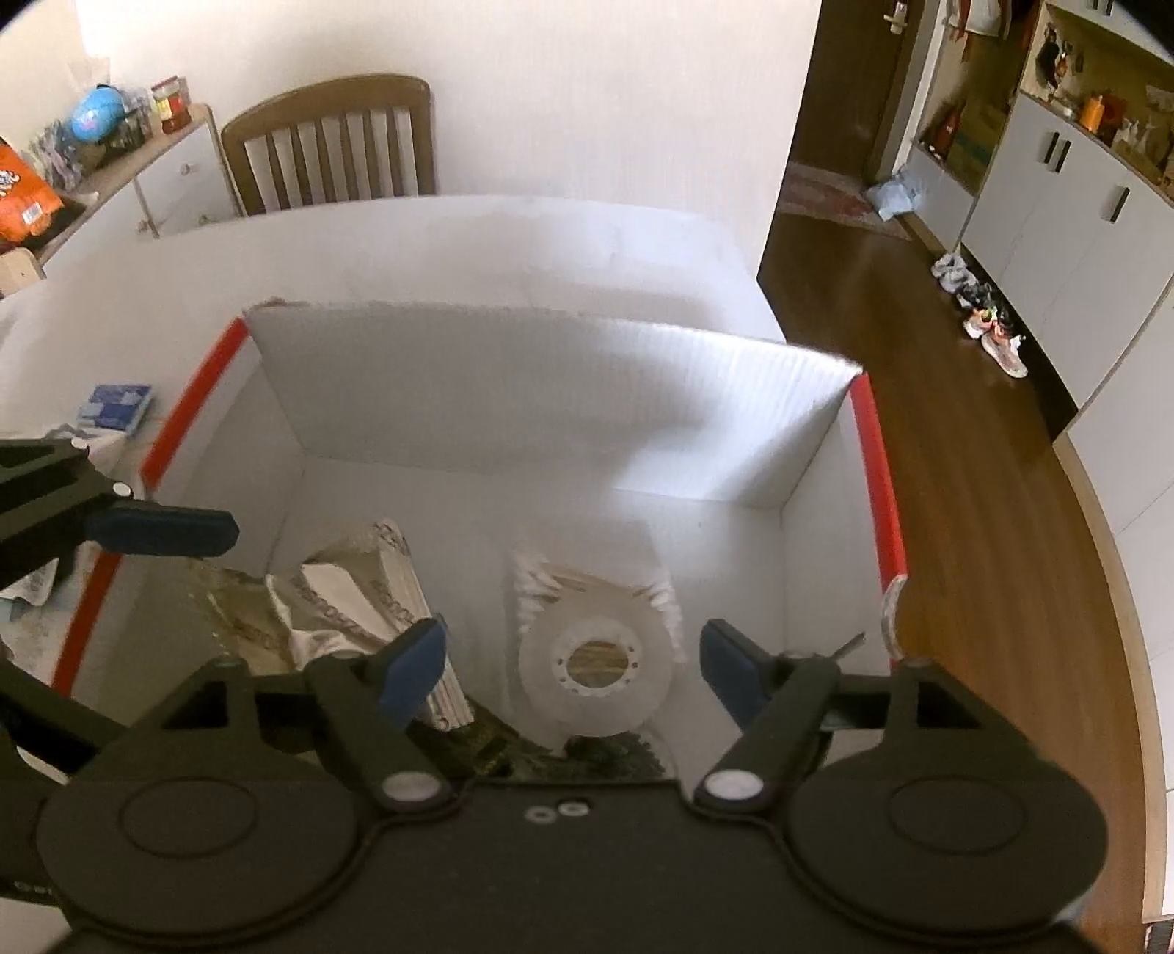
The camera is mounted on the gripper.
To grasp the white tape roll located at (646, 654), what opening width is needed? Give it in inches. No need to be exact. 2 in
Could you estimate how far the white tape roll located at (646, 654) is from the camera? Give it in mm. 197 mm
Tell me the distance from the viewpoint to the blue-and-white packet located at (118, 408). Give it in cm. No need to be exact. 28 cm
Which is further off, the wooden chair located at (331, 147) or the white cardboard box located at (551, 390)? the wooden chair
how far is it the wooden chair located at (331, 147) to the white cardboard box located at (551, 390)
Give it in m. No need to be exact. 0.97 m
